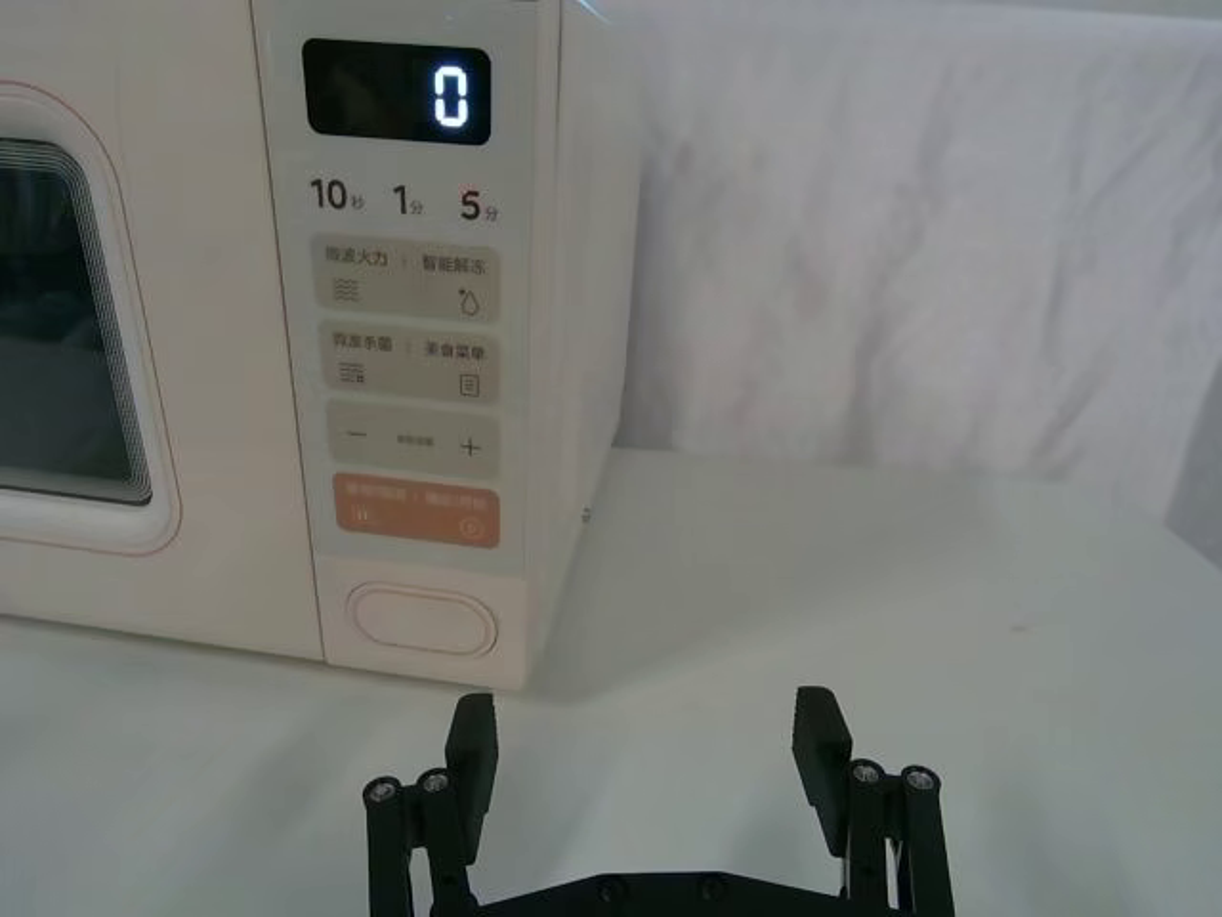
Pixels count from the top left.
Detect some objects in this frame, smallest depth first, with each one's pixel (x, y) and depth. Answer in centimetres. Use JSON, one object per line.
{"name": "white microwave oven", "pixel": [314, 314], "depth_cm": 23.3}
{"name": "white curtain", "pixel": [917, 235], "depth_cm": 53.8}

